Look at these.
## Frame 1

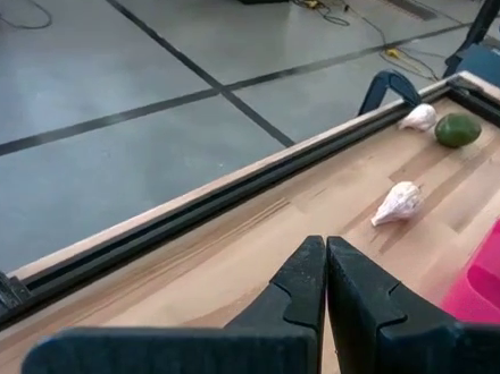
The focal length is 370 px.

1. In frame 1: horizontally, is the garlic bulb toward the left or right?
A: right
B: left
A
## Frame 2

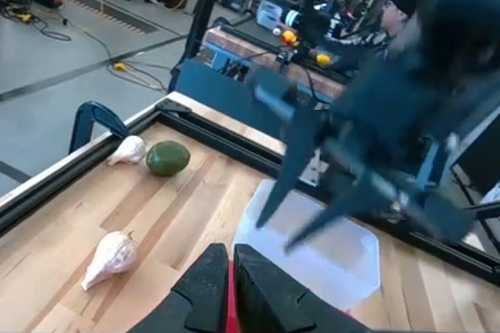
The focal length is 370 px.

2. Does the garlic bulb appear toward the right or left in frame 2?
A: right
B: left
B
